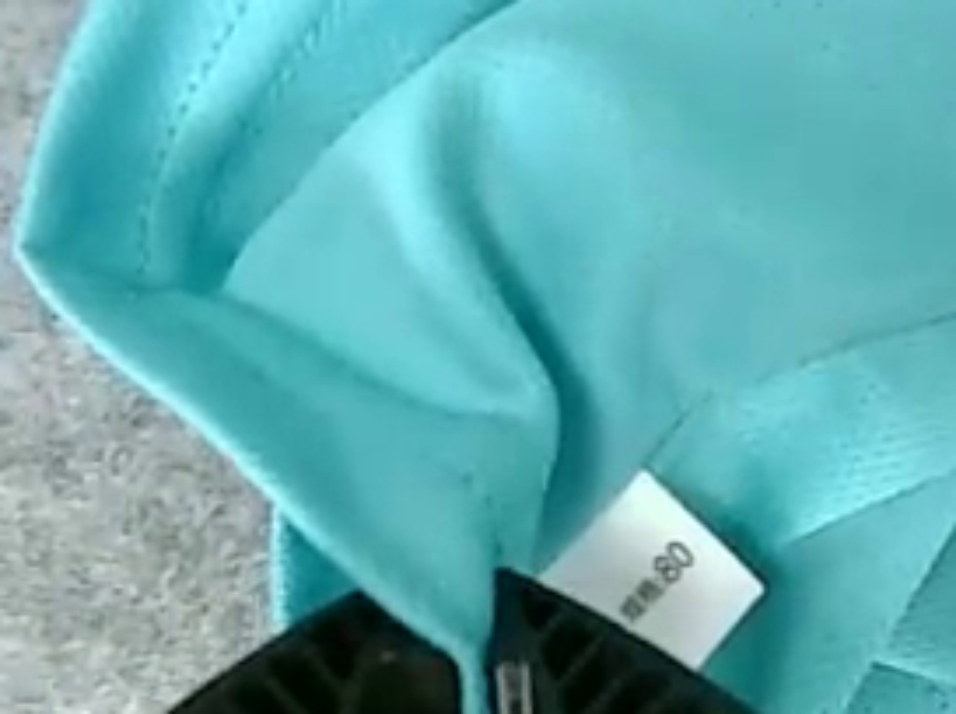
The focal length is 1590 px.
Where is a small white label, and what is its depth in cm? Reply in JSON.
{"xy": [649, 568], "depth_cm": 15.8}
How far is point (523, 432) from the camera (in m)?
0.148
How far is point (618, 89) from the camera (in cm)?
14.0
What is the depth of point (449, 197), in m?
0.143
